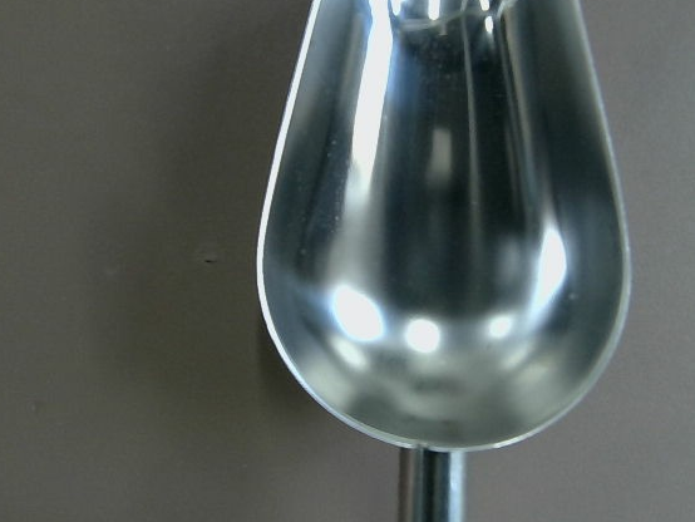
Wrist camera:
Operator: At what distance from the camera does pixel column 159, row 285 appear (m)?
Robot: Roughly 0.194 m.
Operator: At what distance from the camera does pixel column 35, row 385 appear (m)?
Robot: Roughly 0.197 m.
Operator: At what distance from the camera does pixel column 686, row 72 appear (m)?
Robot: Roughly 0.185 m.
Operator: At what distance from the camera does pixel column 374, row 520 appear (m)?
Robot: Roughly 0.200 m.
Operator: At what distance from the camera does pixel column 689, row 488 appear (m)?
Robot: Roughly 0.197 m.
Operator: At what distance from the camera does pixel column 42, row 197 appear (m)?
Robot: Roughly 0.192 m.
